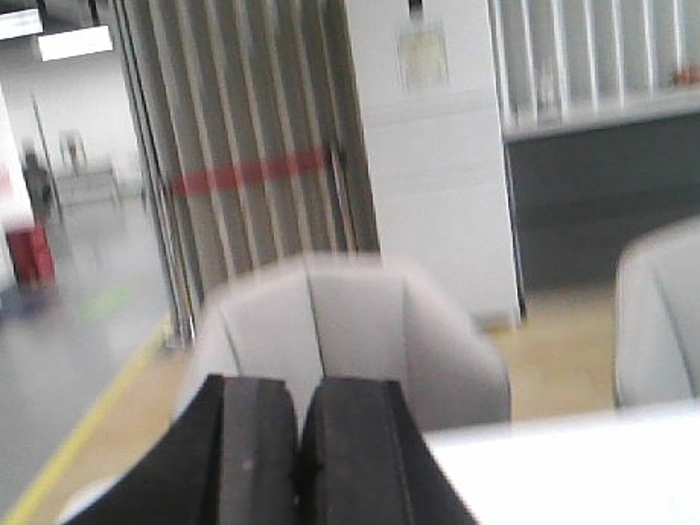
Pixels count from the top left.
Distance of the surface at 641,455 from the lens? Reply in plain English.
Depth: 81.2 cm.
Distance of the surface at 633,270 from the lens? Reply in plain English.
Depth: 108.2 cm.
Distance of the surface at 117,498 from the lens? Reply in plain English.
Depth: 7.8 cm.
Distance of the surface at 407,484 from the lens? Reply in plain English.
Depth: 8.7 cm.
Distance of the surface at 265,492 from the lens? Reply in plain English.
Depth: 8.5 cm.
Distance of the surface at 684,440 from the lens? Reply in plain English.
Depth: 82.7 cm.
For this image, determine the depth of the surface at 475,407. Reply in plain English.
The surface at 475,407 sits about 109.3 cm away.
